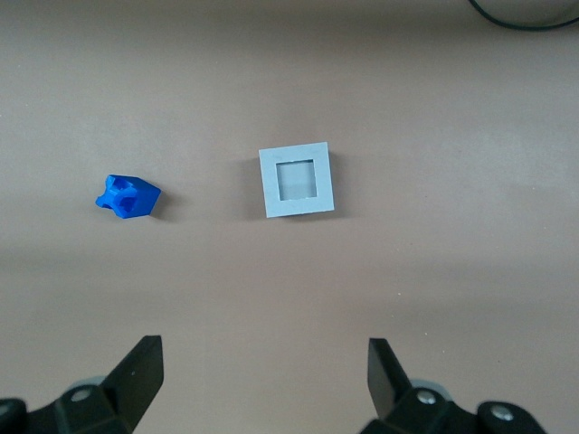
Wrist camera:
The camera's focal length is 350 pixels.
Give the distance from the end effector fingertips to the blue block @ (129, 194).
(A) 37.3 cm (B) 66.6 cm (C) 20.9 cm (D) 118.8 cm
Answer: A
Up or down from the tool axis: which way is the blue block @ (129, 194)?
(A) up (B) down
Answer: A
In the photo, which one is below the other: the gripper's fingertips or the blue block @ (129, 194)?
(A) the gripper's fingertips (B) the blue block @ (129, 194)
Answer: A
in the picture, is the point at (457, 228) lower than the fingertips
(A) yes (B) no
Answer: B
